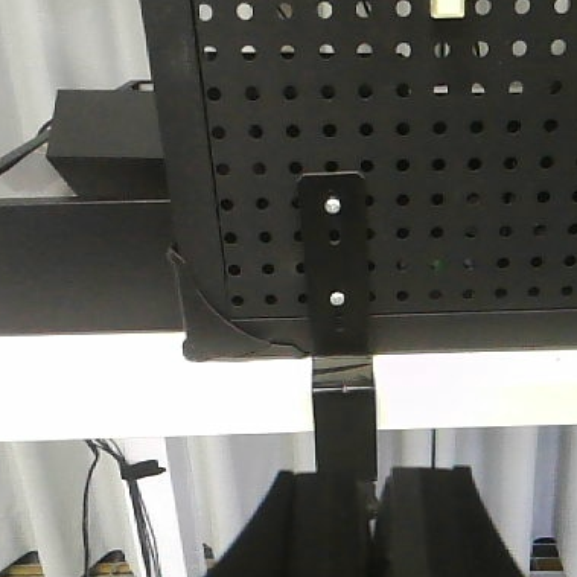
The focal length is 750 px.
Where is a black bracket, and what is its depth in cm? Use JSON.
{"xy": [331, 198], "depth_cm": 33.4}
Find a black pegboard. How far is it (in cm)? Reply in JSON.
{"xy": [561, 153], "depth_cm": 33.0}
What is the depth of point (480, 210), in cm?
34.2
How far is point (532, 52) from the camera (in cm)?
31.1
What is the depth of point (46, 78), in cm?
100.0
